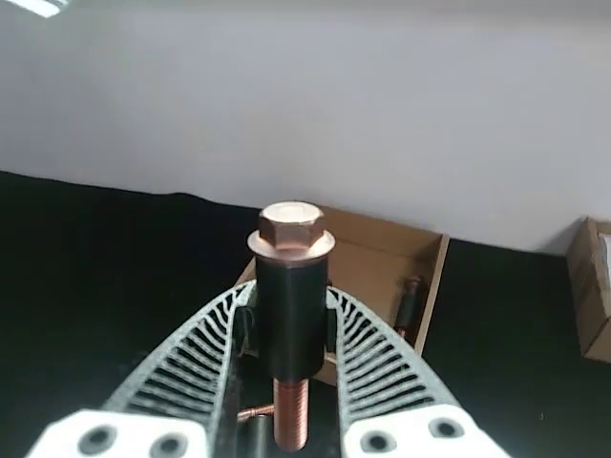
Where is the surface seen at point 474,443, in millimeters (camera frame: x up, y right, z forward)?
(-39, 30, 76)

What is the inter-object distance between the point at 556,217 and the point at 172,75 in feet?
1.29

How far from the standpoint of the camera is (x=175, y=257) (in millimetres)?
472

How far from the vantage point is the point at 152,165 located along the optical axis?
52.6cm

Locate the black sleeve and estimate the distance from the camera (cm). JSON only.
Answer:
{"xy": [291, 329], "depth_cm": 11.9}

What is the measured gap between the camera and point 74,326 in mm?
414

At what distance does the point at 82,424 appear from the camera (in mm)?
75

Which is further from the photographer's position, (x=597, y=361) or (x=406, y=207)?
(x=406, y=207)

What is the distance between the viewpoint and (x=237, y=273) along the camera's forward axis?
447mm

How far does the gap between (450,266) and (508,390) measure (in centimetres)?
13.0

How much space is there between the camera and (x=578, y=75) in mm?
318

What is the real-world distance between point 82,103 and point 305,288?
478mm

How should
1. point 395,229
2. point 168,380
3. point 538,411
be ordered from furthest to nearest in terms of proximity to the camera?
1. point 395,229
2. point 538,411
3. point 168,380

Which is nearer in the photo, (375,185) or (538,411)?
(538,411)

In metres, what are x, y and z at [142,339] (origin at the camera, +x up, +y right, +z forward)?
(-0.108, -0.147, 0.399)

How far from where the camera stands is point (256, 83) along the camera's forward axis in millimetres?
409

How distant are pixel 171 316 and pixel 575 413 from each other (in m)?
0.34

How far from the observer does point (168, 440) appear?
7.3cm
